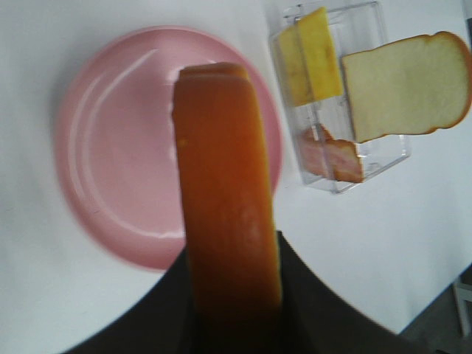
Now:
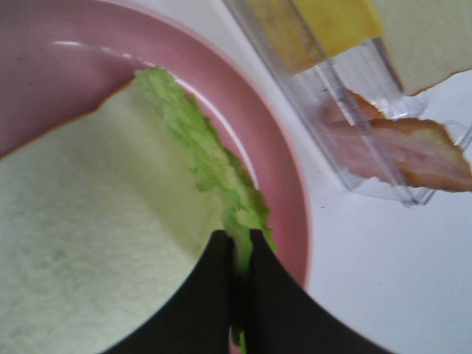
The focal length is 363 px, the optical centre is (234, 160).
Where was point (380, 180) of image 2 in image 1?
[323, 177]
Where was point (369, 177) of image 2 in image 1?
[318, 174]
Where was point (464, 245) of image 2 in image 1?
[367, 250]
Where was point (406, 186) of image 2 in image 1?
[334, 180]
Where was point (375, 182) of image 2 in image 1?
[320, 178]
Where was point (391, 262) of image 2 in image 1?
[318, 237]
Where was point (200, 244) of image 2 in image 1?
hidden
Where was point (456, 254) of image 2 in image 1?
[360, 253]
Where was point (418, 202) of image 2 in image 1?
[339, 191]
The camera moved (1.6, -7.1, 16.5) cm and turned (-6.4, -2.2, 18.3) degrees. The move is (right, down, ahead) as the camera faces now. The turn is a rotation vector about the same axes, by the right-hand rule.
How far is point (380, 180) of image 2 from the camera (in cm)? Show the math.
In image 1: (323, 177)
Lens distortion: small
Corrected for the turn = (323, 177) rotated by (6.4, 2.2, -18.3) degrees = (333, 106)
Parallax in y = 106 - 180 = -74 px
Pixels from centre = 106 - 160 = -54 px
Depth = (focal length * move down - pixels from centre * move ahead) / parallax = (363 * (-7.1) - (-54) * 16.5) / (-74) = (-2577.3 - (-891)) / (-74) = -1686.3 / (-74) = 22.8 cm
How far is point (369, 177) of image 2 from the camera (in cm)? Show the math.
In image 1: (318, 174)
Lens distortion: small
Corrected for the turn = (318, 174) rotated by (6.4, 2.2, -18.3) degrees = (327, 104)
Parallax in y = 104 - 177 = -73 px
Pixels from centre = 104 - 160 = -56 px
Depth = (focal length * move down - pixels from centre * move ahead) / parallax = (363 * (-7.1) - (-56) * 16.5) / (-73) = (-2577.3 - (-924)) / (-73) = -1653.3 / (-73) = 22.6 cm
